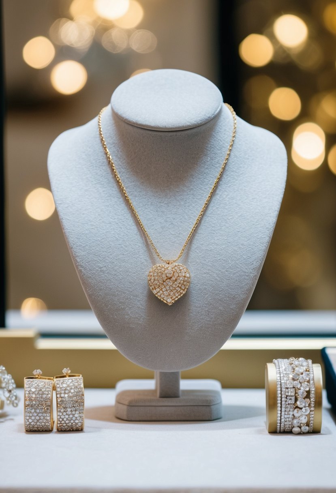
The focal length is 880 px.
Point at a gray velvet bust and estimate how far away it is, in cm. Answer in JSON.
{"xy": [168, 205], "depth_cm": 66.3}
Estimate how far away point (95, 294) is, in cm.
63.8
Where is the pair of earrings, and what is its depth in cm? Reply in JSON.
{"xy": [45, 401], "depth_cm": 64.7}
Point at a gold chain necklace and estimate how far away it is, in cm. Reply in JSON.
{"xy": [167, 271], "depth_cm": 64.1}
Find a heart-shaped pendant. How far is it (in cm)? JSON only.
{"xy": [169, 281], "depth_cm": 64.0}
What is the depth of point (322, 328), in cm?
84.5
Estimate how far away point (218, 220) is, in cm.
65.8
